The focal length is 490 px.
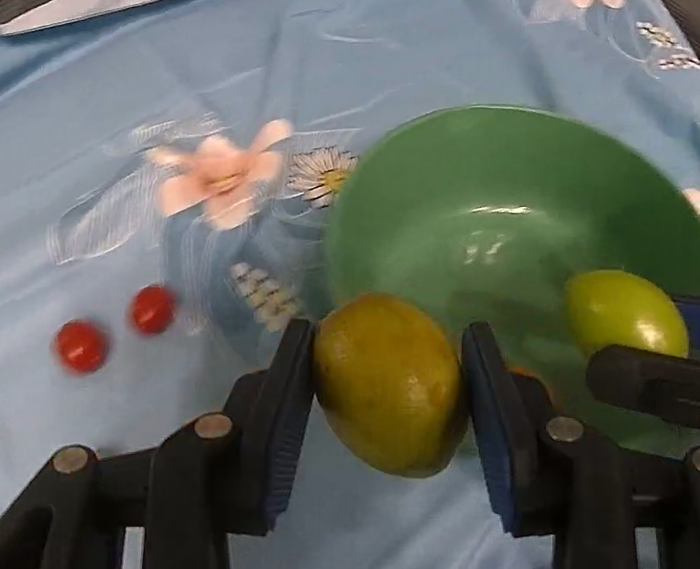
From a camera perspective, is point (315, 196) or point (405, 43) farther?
point (405, 43)

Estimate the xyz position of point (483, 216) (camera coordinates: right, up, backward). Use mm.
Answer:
(84, 42, -302)

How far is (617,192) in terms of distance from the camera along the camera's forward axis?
0.26 metres

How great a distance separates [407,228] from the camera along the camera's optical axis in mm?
285

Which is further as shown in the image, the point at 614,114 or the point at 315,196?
the point at 614,114

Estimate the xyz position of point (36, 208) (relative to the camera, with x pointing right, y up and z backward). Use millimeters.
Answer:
(-227, 45, -298)

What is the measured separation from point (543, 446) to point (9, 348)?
0.30 m

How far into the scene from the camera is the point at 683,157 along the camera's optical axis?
1.247ft

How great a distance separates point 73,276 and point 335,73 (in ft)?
0.90

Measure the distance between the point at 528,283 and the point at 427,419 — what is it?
209 mm

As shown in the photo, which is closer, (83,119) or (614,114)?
(83,119)

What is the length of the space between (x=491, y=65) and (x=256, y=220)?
305mm

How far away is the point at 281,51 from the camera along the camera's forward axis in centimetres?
37.9

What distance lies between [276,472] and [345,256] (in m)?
0.16

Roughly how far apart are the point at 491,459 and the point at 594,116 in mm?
421

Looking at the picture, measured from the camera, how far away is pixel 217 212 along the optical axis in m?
0.27

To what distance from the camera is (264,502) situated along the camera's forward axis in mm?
73

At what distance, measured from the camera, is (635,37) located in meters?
0.46

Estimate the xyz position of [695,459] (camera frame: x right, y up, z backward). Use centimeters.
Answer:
(5.5, -3.2, -6.3)

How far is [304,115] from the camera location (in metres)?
0.36

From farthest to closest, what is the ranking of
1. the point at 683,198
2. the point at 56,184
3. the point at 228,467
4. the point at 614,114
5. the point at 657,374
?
1. the point at 614,114
2. the point at 56,184
3. the point at 683,198
4. the point at 657,374
5. the point at 228,467

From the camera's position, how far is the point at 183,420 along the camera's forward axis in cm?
24.0

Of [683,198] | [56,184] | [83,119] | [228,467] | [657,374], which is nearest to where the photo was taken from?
[228,467]
